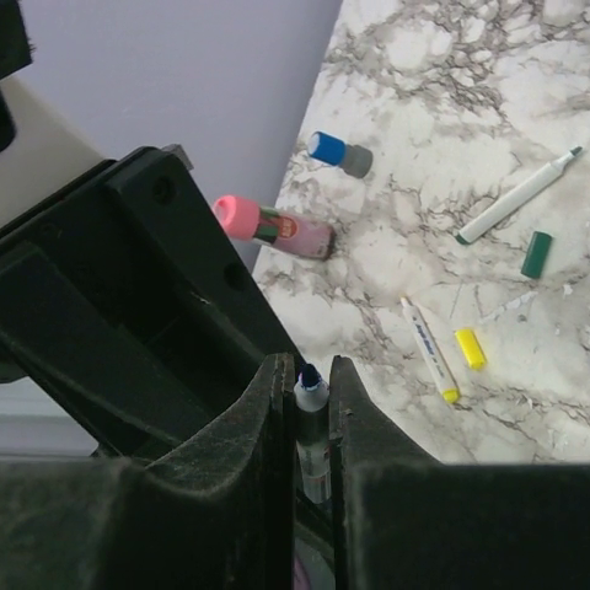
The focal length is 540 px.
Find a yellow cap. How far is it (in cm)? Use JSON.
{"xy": [471, 348], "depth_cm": 39.0}
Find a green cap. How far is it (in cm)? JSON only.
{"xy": [536, 255], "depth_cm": 35.9}
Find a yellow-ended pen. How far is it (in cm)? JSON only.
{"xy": [429, 349], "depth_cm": 42.3}
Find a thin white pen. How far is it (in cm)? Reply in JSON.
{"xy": [310, 400], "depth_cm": 11.4}
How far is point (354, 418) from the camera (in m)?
0.095
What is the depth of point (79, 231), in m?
0.147
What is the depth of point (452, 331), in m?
0.418
